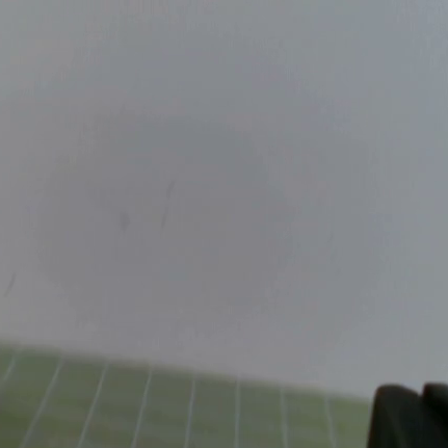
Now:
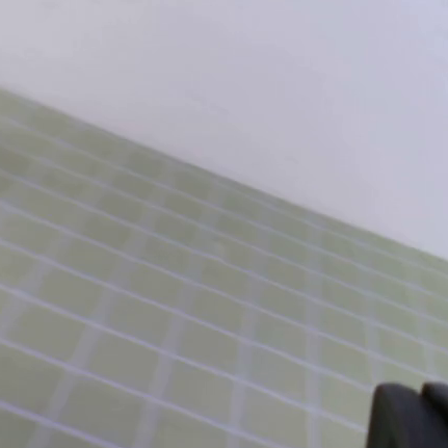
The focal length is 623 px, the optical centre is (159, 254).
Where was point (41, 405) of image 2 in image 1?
out of view
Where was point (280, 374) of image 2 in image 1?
out of view
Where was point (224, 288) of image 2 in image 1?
out of view
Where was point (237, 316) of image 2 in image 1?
out of view
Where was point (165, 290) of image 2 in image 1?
out of view
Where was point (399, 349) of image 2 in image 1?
out of view
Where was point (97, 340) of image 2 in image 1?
out of view
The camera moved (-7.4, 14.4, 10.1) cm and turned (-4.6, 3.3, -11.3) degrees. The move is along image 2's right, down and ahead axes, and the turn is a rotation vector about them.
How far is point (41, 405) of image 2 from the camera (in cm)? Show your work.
Match in image 1: out of view, so can't triangulate
Depth by eye ≈ 30.7 cm
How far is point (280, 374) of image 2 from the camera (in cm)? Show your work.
Match in image 1: out of view, so can't triangulate
Depth by eye ≈ 39.7 cm
